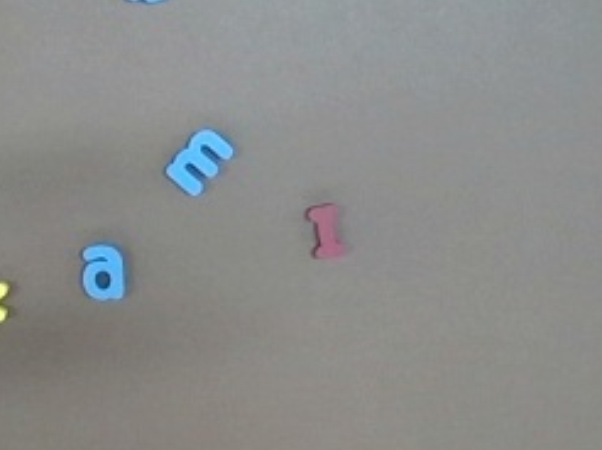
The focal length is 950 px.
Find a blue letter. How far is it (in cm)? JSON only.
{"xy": [206, 143], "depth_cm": 55.0}
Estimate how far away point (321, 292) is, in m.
0.571
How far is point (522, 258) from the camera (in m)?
0.566
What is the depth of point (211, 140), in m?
0.549
